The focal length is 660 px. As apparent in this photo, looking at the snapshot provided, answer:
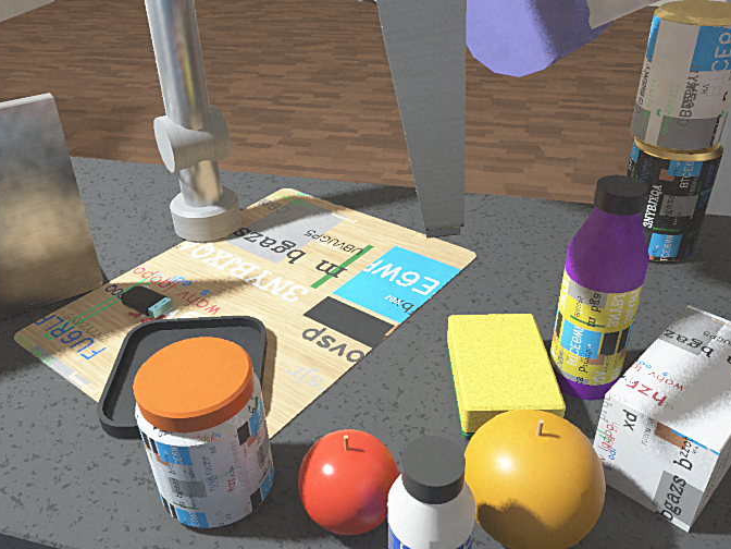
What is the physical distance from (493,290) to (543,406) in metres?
0.177

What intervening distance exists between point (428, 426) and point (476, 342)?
73 mm

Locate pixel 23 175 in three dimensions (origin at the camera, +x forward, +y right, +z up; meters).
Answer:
(0.506, -0.266, 0.077)

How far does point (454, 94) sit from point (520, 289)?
331mm

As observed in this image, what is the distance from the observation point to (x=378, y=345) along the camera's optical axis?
0.535m

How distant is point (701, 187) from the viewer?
22.77 inches

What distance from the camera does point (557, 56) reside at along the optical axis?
431mm

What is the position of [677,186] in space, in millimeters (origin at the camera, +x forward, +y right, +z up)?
(576, 272, 76)

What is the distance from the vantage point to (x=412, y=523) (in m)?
0.310

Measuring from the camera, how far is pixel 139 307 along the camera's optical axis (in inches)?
22.47

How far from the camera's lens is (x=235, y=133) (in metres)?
2.687

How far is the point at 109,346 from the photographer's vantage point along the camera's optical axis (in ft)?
1.772

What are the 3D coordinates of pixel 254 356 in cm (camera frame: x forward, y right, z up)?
(52.1, -8.9, -6.5)

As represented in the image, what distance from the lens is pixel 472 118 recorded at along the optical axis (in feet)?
9.018

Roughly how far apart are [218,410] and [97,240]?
1.360ft

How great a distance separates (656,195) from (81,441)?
51.3 cm

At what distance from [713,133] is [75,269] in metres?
0.564

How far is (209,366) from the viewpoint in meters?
0.371
